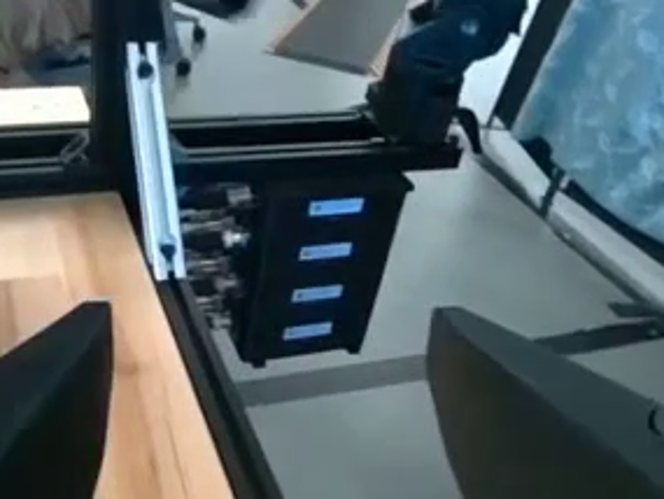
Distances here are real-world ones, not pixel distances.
Prompt: How far is pixel <436, 206> to pixel <131, 483>?
Response: About 2.0 metres

Prompt: How far is pixel <36, 246> to pixel <422, 229>?
Response: About 1.8 metres

Prompt: How far is pixel <476, 257> to pixel <541, 159>?
Response: About 0.6 metres

Prompt: What's the z-distance of pixel <131, 483> from the camera?
Response: About 0.3 metres

